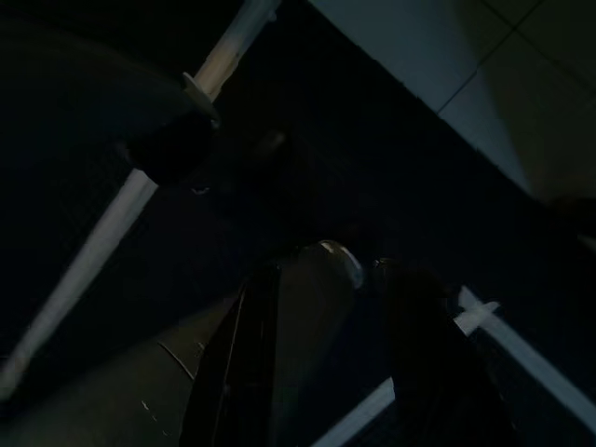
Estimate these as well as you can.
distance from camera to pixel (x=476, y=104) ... 65.2 cm.
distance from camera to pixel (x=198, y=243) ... 79.0 cm.
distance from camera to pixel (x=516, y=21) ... 63.3 cm.
